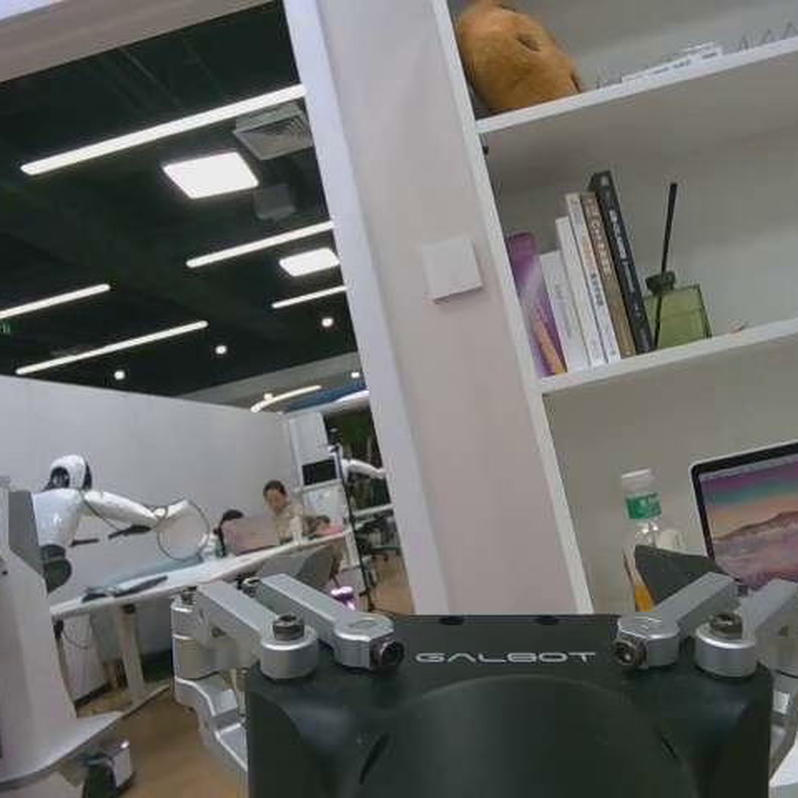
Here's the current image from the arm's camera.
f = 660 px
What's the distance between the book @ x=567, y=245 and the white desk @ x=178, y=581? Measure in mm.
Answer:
3118 mm
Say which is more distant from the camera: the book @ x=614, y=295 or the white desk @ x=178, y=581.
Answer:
the white desk
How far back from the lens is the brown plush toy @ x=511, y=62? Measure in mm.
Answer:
844 mm
